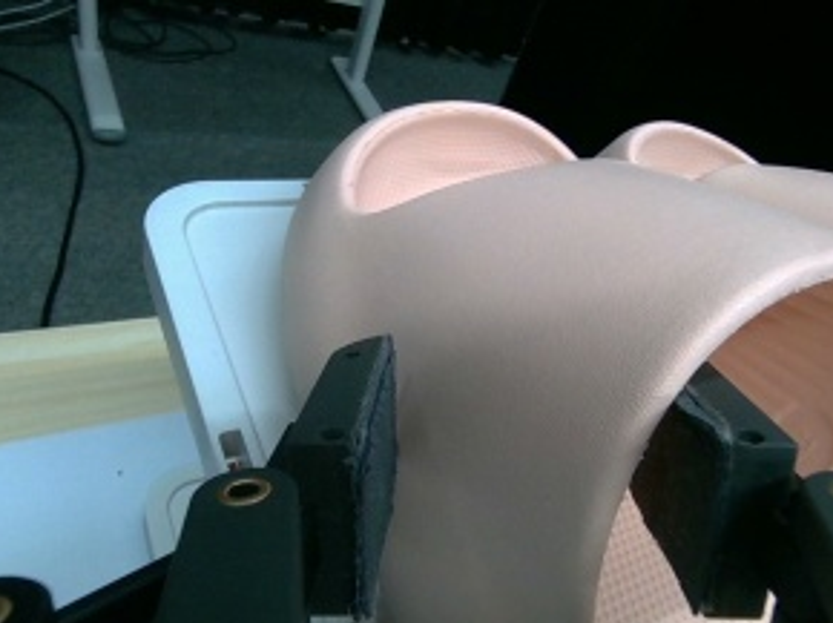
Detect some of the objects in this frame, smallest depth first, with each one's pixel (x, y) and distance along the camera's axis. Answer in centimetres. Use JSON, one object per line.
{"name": "white metal table leg", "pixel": [93, 73], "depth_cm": 152.4}
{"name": "black cable", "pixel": [136, 30], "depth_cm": 178.2}
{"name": "white metal table leg", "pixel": [351, 70], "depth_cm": 196.1}

